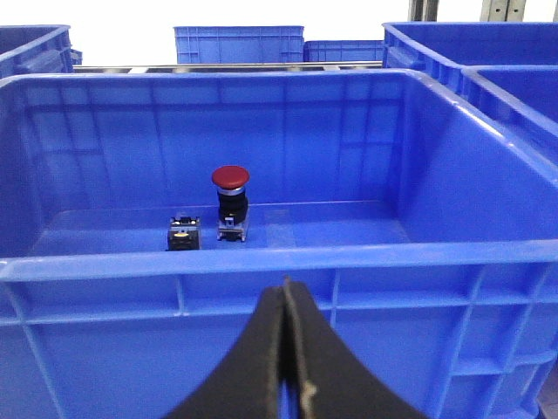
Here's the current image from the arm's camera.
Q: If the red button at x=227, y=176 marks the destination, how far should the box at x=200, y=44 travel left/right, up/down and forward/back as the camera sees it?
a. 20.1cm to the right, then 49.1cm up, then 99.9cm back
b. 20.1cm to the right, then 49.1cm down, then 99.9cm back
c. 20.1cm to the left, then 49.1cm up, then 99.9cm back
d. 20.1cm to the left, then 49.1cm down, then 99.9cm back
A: b.
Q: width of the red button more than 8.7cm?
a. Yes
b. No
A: b.
